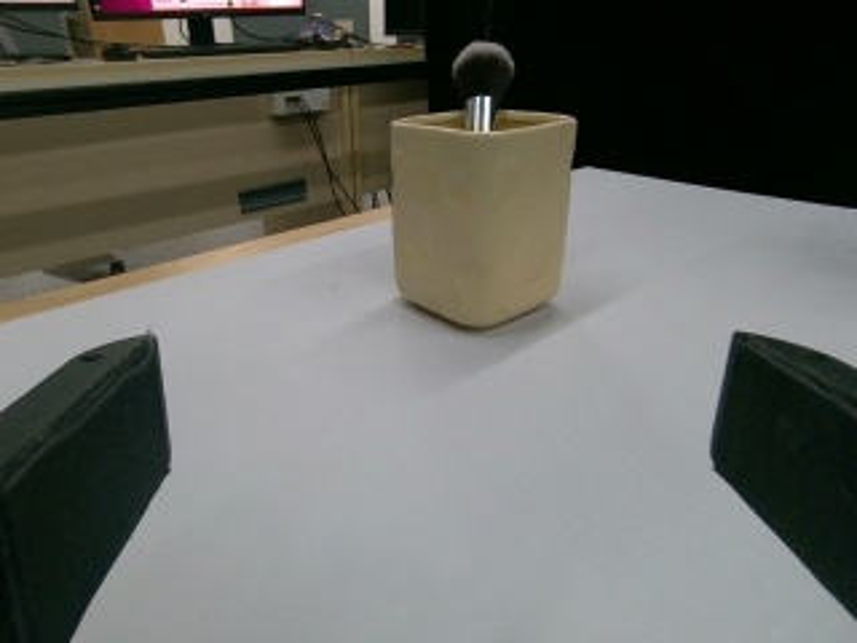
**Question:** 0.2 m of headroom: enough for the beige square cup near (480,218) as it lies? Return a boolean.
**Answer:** true

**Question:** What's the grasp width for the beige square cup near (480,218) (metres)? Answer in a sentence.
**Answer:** The beige square cup near (480,218) is approximately 0.096 m in width.

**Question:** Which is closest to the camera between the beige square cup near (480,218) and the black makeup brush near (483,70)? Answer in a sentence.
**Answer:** Measured from the camera, the closer of the beige square cup near (480,218) and the black makeup brush near (483,70) is the beige square cup.

